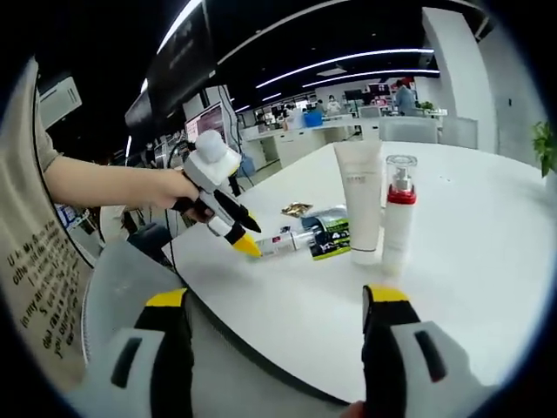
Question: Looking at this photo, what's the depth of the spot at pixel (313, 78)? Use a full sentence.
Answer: The spot at pixel (313, 78) is at a depth of 439.9 cm.

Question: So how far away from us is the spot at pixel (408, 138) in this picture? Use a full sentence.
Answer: From where the picture was taken, the spot at pixel (408, 138) is about 92.3 cm away.

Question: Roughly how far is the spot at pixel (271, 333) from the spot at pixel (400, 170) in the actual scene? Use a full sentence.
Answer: The spot at pixel (400, 170) lies at a distance from the spot at pixel (271, 333) of about 25.2 cm.

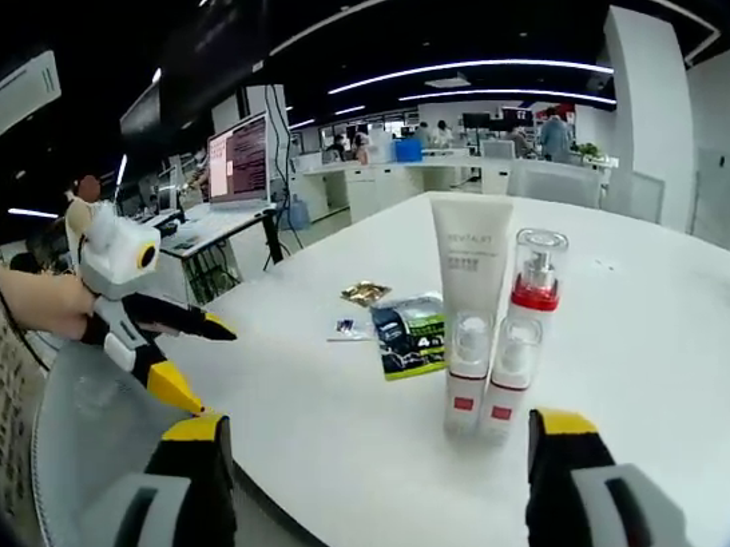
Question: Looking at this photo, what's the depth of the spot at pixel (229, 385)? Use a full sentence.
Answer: The spot at pixel (229, 385) is at a depth of 30.7 cm.

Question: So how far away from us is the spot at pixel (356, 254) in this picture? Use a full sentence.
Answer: From where the picture was taken, the spot at pixel (356, 254) is about 62.8 cm away.

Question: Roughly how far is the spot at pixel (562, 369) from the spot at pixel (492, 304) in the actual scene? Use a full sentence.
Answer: The spot at pixel (492, 304) lies at a distance from the spot at pixel (562, 369) of about 15.0 cm.

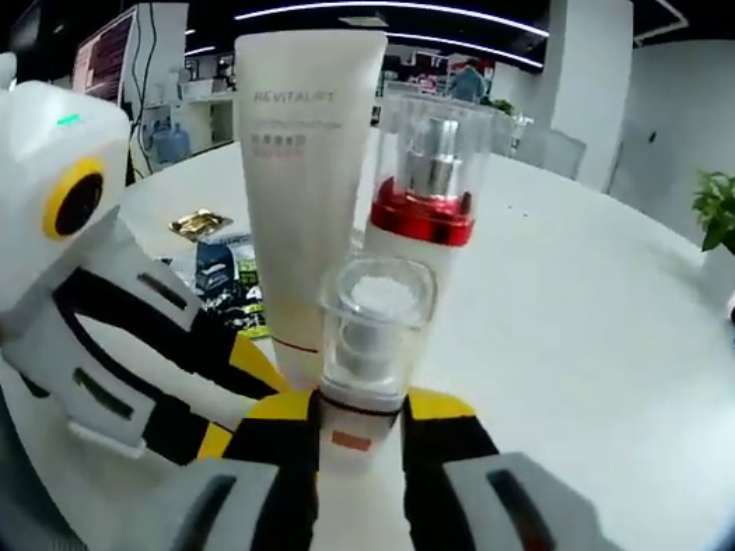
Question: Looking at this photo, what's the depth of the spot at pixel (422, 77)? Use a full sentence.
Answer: The spot at pixel (422, 77) is at a depth of 382.7 cm.

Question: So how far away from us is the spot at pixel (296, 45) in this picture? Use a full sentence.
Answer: From where the picture was taken, the spot at pixel (296, 45) is about 7.9 cm away.

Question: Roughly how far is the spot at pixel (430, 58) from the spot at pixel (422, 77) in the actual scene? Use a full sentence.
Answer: The spot at pixel (422, 77) lies at a distance from the spot at pixel (430, 58) of about 38.2 cm.

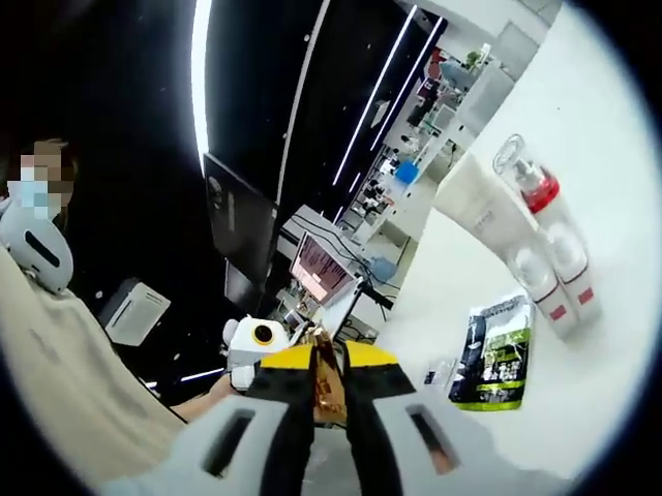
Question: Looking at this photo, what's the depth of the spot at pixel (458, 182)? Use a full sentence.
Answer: The spot at pixel (458, 182) is at a depth of 14.8 cm.

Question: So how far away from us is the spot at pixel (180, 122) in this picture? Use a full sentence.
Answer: From where the picture was taken, the spot at pixel (180, 122) is about 139.0 cm away.

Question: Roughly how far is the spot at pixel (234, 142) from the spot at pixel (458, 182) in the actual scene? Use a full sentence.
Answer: The spot at pixel (458, 182) lies at a distance from the spot at pixel (234, 142) of about 263.7 cm.

